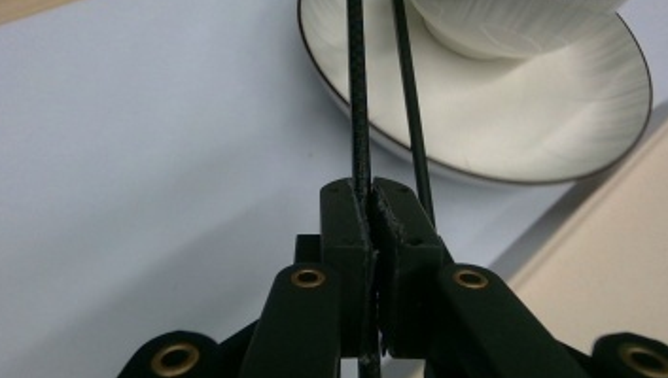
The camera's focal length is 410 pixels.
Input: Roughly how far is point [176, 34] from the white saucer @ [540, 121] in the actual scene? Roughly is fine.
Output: 197 mm
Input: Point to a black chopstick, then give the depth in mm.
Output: [356, 82], 120 mm
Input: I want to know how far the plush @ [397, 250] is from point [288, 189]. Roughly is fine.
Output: I can't spot any plush.
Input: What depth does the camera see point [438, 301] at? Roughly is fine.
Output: 72 mm
